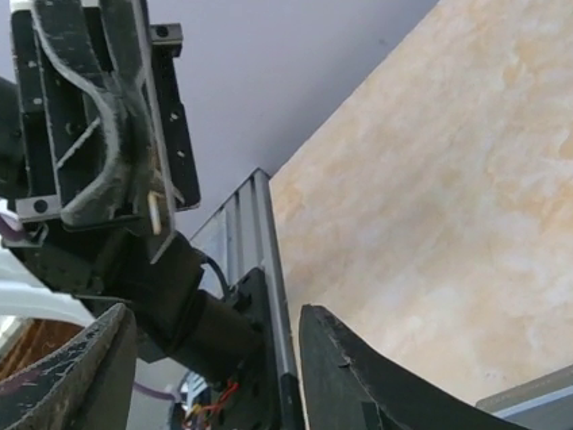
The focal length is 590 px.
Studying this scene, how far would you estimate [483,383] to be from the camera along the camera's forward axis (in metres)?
0.30

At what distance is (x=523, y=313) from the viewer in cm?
31.1

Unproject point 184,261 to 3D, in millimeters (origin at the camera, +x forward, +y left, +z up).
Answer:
(435, 77, -35)

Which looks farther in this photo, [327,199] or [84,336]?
[327,199]

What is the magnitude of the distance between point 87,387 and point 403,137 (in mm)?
455

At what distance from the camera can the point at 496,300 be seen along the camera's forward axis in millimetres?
330

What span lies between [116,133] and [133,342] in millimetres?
68

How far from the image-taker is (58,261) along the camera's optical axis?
14.54 inches

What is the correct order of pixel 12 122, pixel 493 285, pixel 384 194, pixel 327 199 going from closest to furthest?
pixel 12 122 < pixel 493 285 < pixel 384 194 < pixel 327 199

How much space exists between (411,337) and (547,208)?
0.354 ft

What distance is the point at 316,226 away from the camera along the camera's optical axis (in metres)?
0.55

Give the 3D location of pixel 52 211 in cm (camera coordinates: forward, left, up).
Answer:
(24.4, 10.1, 0.1)

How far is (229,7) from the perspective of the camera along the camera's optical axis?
646 mm

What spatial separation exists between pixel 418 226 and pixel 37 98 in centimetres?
27.5

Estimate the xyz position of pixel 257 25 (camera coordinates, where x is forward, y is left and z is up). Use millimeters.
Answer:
(659, 34, 212)

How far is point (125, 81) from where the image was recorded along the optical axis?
0.676ft

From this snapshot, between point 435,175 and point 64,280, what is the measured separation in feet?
0.91

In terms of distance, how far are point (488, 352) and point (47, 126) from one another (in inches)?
9.67

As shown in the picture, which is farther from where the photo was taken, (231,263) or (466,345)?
(231,263)

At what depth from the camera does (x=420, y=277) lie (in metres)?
0.39

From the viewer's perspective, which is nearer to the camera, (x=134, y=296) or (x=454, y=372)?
(x=454, y=372)

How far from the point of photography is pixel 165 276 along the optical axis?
421 millimetres

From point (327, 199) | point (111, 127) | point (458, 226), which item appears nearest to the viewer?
point (111, 127)
